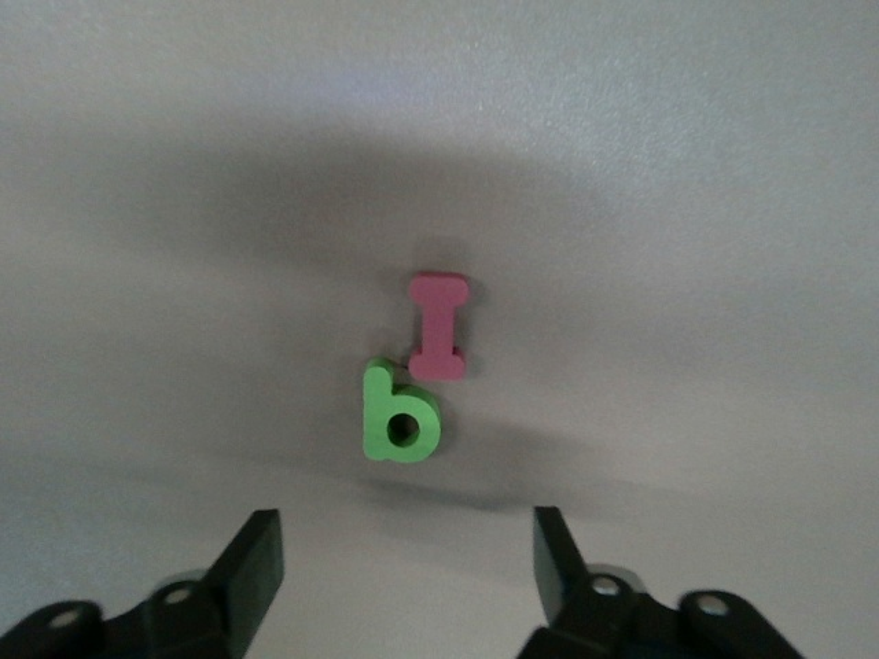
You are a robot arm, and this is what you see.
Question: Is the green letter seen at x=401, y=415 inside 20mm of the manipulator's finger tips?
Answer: No

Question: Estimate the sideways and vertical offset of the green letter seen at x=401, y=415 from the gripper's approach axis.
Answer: 2mm to the left, 32mm up

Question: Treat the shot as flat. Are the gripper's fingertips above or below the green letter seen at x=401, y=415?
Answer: Below

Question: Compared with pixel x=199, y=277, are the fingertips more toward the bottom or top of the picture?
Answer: Bottom

